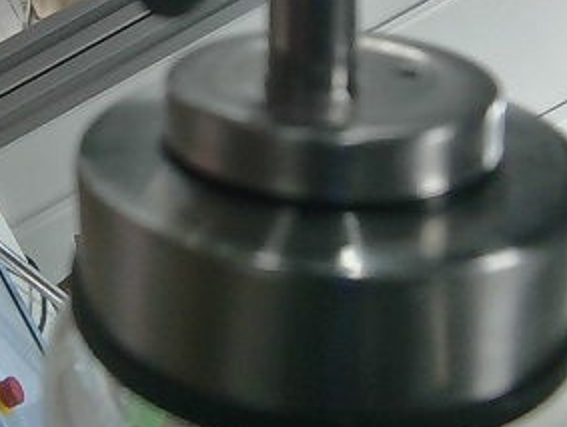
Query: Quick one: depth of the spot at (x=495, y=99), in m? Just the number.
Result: 0.196
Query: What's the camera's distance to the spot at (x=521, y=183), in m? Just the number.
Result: 0.197
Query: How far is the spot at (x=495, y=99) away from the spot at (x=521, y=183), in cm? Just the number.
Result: 1.8
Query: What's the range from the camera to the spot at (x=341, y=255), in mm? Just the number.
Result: 170
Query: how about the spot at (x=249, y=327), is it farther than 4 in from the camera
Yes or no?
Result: Yes
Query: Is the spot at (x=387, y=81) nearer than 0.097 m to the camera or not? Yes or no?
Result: No
